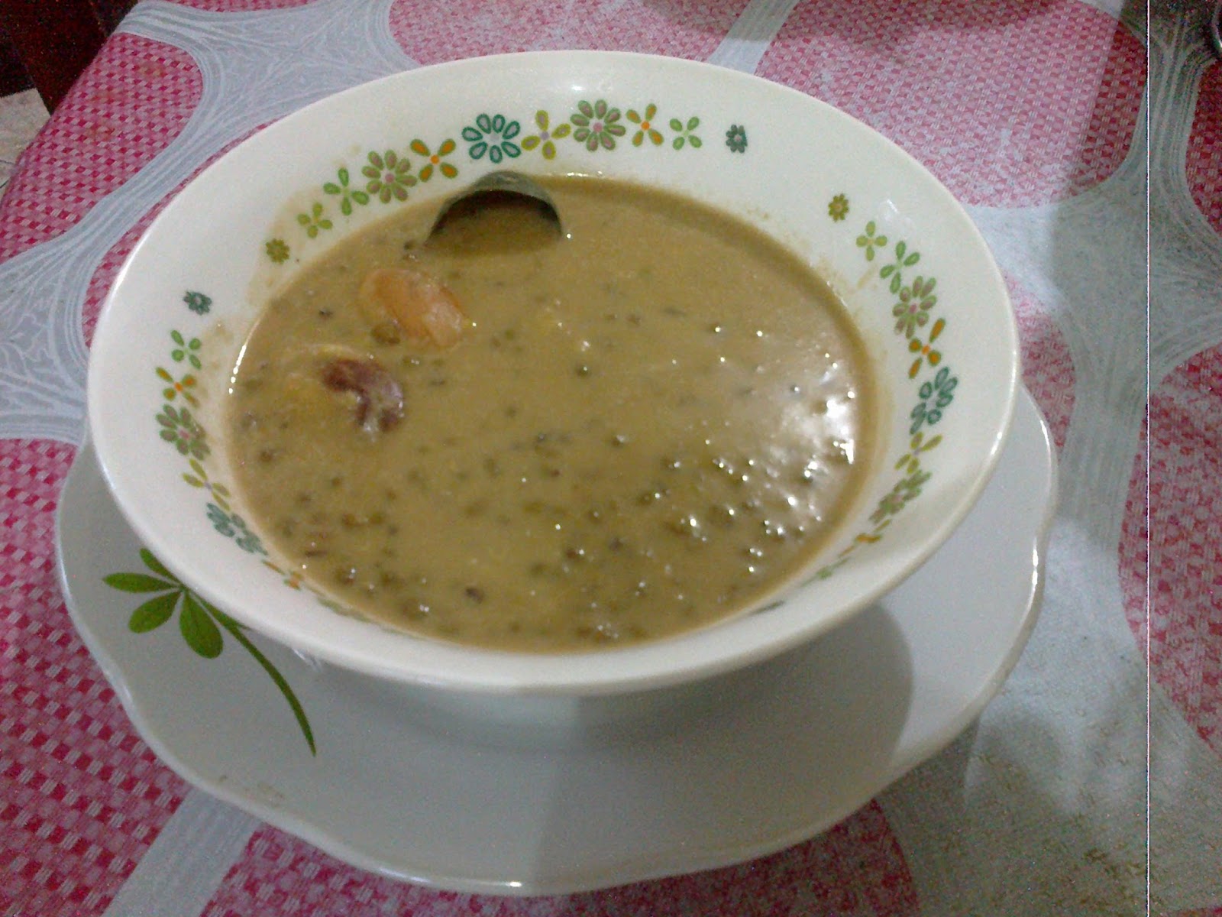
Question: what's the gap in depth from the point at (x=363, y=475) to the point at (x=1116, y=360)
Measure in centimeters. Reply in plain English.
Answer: It's 6.1 cm deeper.

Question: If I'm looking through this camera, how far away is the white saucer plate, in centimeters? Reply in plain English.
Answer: Somewhere near 23.0 cm.

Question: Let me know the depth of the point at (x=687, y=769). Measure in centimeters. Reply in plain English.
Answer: The point at (x=687, y=769) sits about 22.8 cm away.

